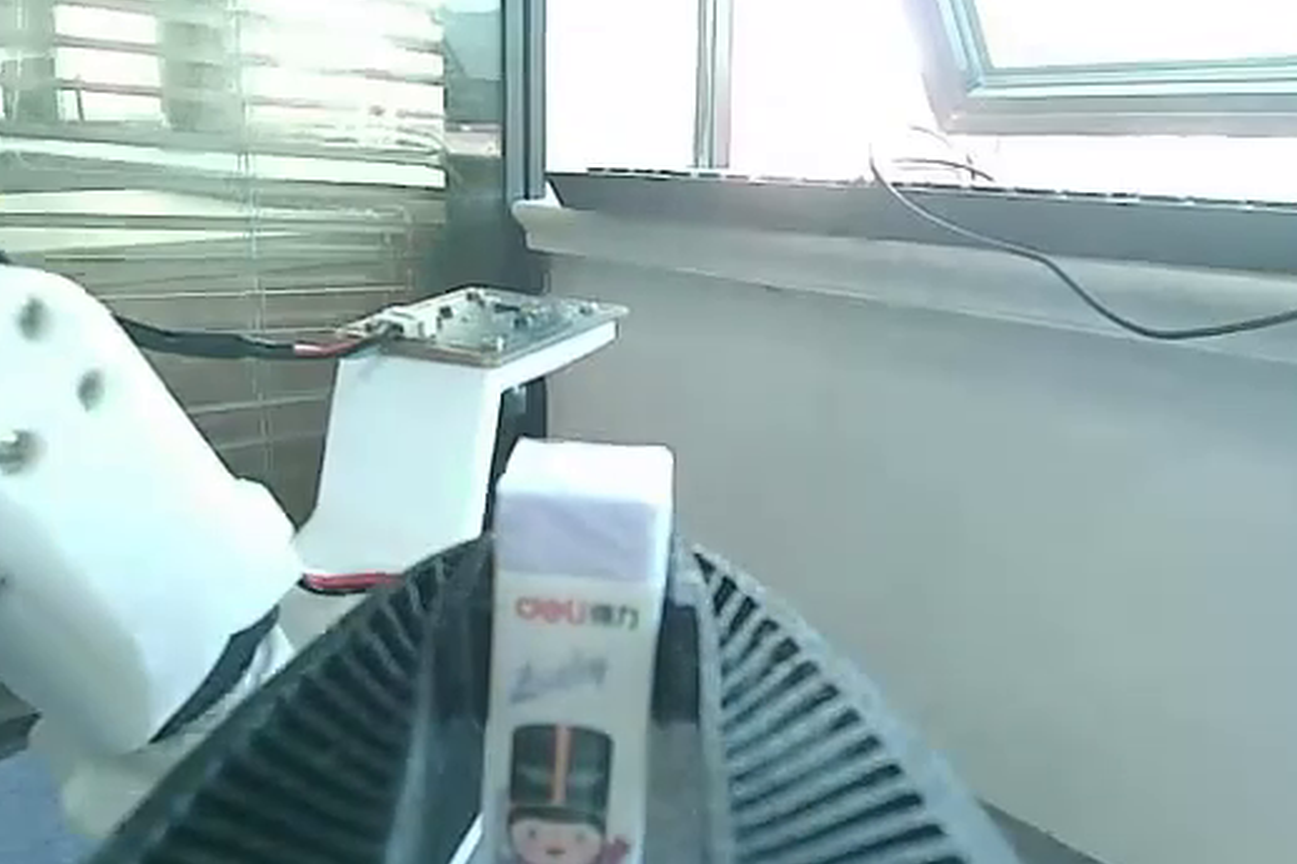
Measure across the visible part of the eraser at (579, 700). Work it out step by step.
True size: about 1.7 cm
Endpoints: (490, 696), (652, 704)
Size in pixels = sqrt((652 - 490)^2 + (704 - 696)^2) = 162 px
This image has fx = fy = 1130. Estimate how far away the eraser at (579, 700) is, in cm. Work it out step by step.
Depth = focal length * true size / size in pixels = 1130 * 1.7 / 162 = 11.9 cm
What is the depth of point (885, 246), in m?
0.548
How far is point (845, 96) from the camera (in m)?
0.920
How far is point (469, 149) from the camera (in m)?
0.811
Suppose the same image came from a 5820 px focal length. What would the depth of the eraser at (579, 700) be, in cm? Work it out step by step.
Depth = focal length * true size / size in pixels = 5820 * 1.7 / 162 = 61.1 cm
